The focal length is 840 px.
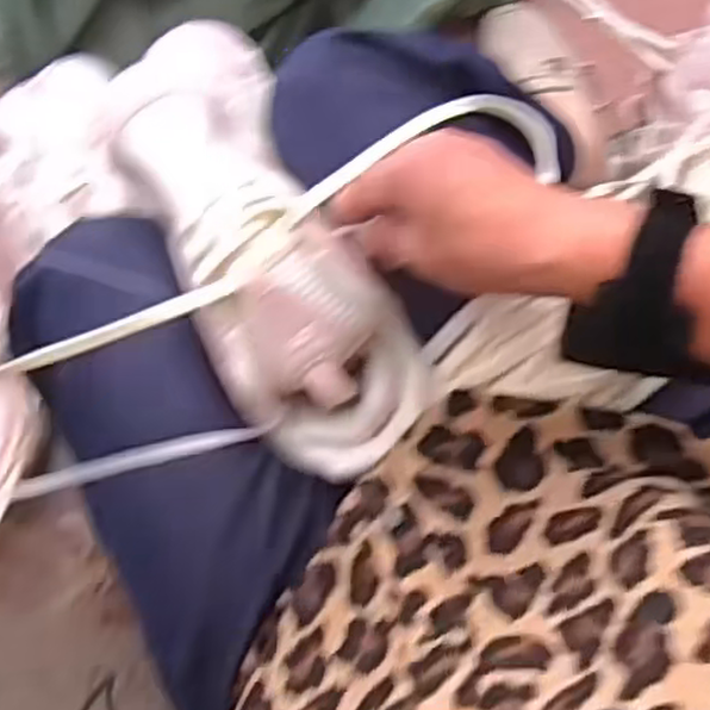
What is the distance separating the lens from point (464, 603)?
338mm

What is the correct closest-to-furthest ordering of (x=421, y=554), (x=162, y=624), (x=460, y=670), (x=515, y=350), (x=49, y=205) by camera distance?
(x=460, y=670) → (x=421, y=554) → (x=515, y=350) → (x=162, y=624) → (x=49, y=205)

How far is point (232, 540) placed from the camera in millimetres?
441

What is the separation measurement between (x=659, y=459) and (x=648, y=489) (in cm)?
5.2

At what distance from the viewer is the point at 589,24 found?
2.730 feet

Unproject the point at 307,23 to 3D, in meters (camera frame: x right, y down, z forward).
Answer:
(-0.047, -0.327, 0.789)

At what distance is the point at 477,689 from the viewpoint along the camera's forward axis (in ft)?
0.937

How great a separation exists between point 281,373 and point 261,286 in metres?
0.045

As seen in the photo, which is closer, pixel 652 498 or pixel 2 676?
pixel 652 498

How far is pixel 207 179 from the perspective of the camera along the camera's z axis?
0.443 meters

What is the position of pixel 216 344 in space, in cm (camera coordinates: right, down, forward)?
(-7.0, -0.7, 43.3)

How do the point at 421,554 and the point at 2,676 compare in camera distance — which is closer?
the point at 421,554

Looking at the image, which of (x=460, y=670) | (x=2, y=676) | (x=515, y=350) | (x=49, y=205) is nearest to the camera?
(x=460, y=670)

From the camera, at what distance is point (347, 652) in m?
0.363

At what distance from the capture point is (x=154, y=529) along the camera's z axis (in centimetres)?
45.2

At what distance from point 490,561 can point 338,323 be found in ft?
0.466

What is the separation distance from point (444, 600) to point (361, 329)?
0.149 m

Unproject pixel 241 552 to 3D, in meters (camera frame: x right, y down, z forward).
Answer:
(-0.056, 0.095, 0.440)

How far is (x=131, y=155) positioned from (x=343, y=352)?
155 millimetres

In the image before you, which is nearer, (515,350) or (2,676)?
(515,350)

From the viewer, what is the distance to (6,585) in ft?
2.205

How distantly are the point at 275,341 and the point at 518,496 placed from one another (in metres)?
0.140

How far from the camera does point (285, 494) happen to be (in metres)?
0.454
